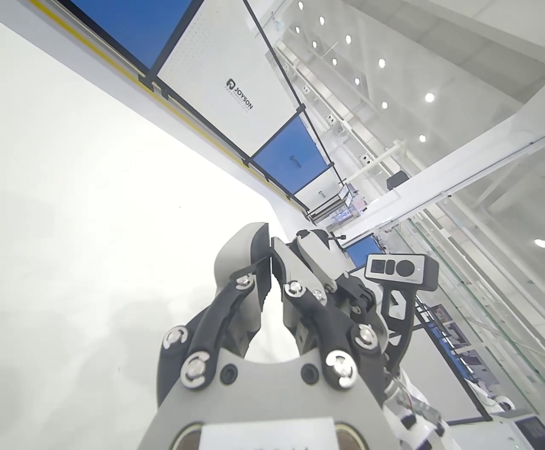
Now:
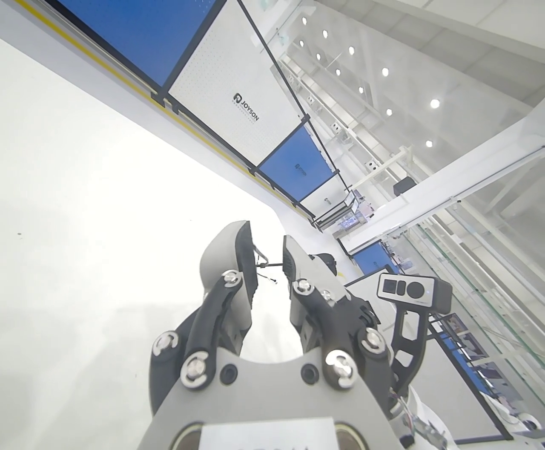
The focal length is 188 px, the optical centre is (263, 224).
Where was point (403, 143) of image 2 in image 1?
[397, 137]
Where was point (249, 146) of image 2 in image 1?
[242, 135]
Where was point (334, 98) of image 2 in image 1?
[330, 89]
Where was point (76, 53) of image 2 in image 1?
[55, 28]
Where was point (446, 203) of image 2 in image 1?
[437, 198]
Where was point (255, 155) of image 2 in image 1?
[249, 145]
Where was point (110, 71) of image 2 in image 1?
[94, 50]
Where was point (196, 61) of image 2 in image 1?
[188, 43]
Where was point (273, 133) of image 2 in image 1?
[268, 123]
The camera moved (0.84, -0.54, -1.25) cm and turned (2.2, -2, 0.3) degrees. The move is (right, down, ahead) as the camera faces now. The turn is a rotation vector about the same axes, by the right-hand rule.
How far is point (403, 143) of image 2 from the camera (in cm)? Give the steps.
Same point in image 1: (397, 137)
Lens distortion: small
With the camera's turn undone = (397, 137) rotated by (-2.2, 2, -0.3) degrees = (404, 143)
Shift in x = 404 − 403 = 1 px, too small to triangulate
Estimated depth ≈ 364.5 cm
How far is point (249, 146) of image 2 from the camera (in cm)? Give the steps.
Same point in image 1: (242, 135)
Lens distortion: small
With the camera's turn undone = (242, 135) rotated by (-2.2, 2, -0.3) degrees = (248, 144)
Shift in y = 144 − 146 = -2 px, too small to triangulate
Estimated depth ≈ 195.9 cm
